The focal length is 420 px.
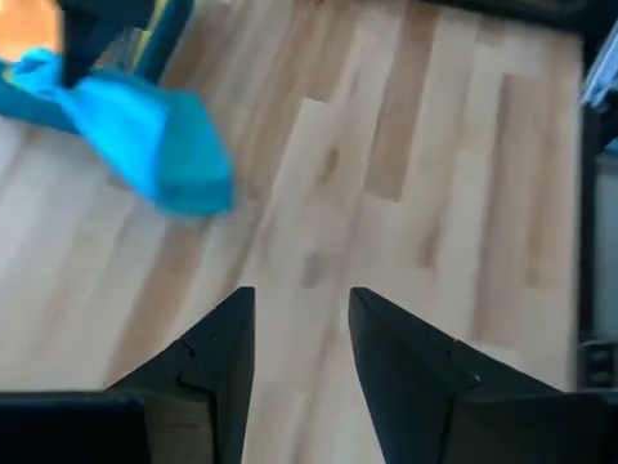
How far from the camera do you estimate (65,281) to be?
1.240 feet

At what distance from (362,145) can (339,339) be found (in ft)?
0.706

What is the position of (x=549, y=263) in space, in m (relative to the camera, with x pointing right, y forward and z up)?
(0.240, 0.439, -0.032)

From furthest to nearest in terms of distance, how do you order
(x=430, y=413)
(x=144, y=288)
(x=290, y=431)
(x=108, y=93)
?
(x=144, y=288), (x=290, y=431), (x=108, y=93), (x=430, y=413)

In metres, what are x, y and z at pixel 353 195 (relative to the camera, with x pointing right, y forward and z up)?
(0.045, 0.446, 0.039)

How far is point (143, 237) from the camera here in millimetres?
403

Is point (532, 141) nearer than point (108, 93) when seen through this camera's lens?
No

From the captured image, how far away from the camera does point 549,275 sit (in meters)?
0.434

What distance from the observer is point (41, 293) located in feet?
1.218

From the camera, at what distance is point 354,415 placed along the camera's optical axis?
0.364 meters

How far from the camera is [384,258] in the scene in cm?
42.2

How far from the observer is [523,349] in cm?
40.2

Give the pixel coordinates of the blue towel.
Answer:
(160, 135)

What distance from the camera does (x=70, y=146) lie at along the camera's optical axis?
1.419ft

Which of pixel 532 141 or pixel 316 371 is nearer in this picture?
pixel 316 371

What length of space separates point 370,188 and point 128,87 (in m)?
0.256

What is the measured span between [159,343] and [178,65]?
32.7 cm

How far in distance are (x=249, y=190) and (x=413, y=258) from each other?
181 mm
